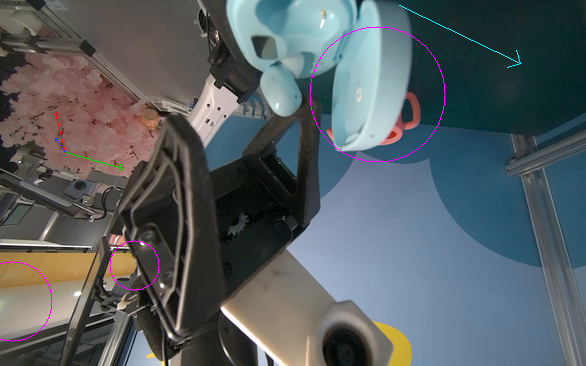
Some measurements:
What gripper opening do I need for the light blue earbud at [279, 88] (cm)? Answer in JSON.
{"value_cm": 1.5}
